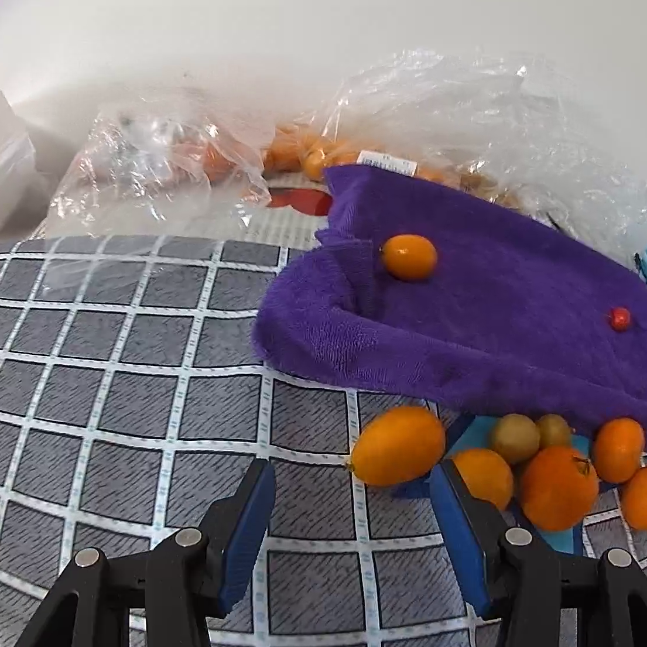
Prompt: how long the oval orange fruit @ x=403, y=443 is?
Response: approximately 4.2 centimeters

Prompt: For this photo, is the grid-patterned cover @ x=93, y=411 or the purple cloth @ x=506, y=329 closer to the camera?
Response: the grid-patterned cover

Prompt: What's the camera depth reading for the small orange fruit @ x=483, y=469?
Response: approximately 13.8 centimeters

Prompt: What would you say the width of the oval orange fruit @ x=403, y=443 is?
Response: approximately 2.9 centimeters

